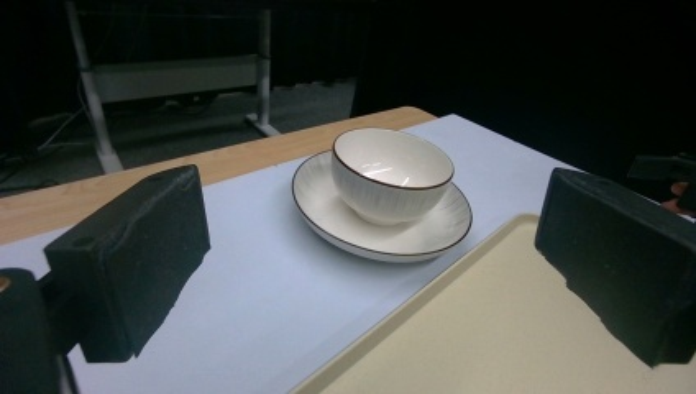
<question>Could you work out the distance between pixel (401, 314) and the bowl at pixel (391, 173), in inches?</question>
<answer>6.7</answer>
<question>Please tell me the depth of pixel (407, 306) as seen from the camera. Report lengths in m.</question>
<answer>0.269</answer>
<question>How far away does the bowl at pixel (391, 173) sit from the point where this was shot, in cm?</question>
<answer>39.0</answer>
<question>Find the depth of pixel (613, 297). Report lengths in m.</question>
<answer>0.072</answer>
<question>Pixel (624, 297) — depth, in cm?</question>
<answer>7.0</answer>
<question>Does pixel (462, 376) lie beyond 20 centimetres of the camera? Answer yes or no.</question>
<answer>yes</answer>
